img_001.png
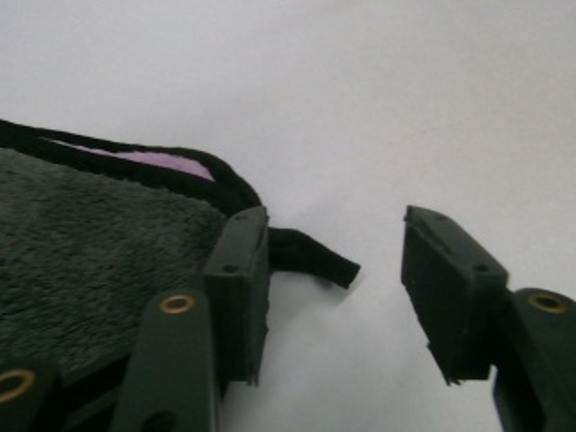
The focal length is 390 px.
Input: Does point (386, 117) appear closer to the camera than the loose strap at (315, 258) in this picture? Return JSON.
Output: {"estimate": false}
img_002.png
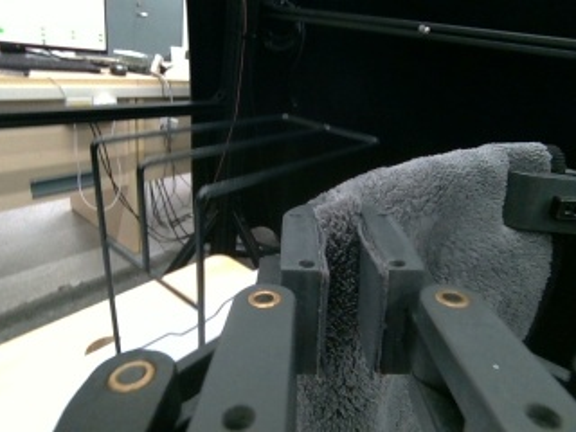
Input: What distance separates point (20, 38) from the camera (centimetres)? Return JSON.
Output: {"estimate_cm": 140.7}
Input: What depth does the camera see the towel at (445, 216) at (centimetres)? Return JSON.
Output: {"estimate_cm": 15.4}
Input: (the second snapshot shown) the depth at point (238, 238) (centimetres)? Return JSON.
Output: {"estimate_cm": 158.8}
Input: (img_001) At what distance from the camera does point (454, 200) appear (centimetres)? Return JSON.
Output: {"estimate_cm": 17.0}
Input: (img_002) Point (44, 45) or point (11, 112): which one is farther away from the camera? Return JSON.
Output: {"estimate": "point (44, 45)"}
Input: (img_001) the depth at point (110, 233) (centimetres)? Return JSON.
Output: {"estimate_cm": 10.5}
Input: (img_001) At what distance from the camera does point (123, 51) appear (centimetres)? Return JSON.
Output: {"estimate_cm": 19.5}
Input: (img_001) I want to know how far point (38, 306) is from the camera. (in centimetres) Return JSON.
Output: {"estimate_cm": 9.1}
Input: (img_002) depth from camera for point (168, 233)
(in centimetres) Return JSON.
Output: {"estimate_cm": 184.9}
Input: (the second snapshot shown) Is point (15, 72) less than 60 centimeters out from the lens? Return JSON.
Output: {"estimate": false}
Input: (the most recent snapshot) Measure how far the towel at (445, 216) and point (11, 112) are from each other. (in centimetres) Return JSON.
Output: {"estimate_cm": 104.1}
